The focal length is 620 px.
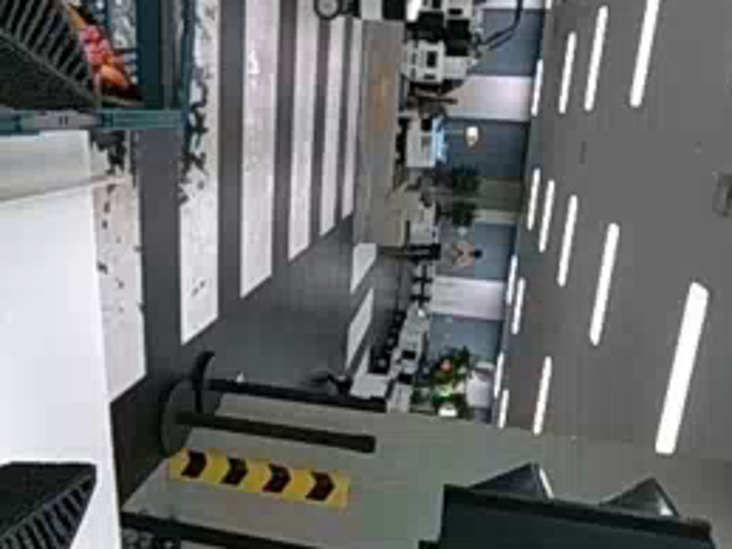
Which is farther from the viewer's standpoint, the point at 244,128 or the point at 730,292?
the point at 730,292

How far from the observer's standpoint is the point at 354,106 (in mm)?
6085

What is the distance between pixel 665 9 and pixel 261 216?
4177mm

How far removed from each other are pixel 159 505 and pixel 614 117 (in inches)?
244.90

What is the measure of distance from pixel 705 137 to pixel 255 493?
3.723 m

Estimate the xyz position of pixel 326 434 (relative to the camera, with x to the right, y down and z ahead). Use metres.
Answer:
(-0.165, 0.654, 2.491)

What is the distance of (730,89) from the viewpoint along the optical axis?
12.996 ft

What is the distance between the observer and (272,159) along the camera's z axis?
3.659m

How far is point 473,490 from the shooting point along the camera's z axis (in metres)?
1.769

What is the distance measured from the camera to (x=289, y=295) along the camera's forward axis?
4.415 meters

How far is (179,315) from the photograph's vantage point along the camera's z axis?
102.77 inches

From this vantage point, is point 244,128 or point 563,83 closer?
point 244,128

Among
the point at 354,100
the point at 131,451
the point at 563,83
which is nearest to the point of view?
the point at 131,451

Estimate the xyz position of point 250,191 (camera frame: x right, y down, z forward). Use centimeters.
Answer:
(-63.3, -45.2, 330.6)

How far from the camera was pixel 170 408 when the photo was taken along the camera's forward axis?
251.7 cm

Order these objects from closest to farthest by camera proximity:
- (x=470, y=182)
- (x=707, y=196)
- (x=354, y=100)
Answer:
(x=707, y=196) < (x=354, y=100) < (x=470, y=182)

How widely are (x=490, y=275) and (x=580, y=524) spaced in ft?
39.496

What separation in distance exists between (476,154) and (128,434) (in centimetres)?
1177.3

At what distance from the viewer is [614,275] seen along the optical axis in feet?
20.063

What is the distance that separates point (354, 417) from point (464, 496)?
151.9 centimetres

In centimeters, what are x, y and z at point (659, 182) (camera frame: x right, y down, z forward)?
(237.6, -74.5, 512.8)

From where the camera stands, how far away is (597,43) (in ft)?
26.496

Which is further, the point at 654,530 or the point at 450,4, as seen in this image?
the point at 450,4
